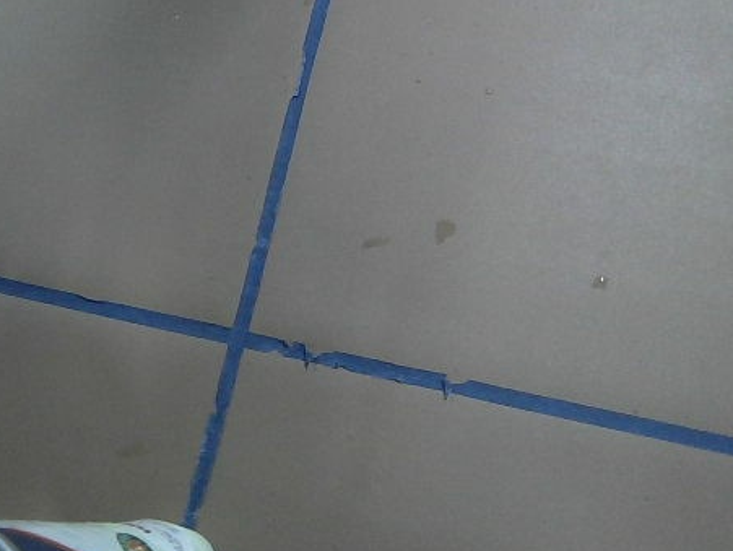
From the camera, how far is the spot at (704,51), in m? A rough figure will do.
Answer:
0.48 metres from the camera.
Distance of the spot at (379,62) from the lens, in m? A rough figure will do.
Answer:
Around 0.49 metres.
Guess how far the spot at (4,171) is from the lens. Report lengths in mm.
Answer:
Around 482 millimetres.
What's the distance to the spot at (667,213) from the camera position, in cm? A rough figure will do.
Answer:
I'd estimate 46 centimetres.
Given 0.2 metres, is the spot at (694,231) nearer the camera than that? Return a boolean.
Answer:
false
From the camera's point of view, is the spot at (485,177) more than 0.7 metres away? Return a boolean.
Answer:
false
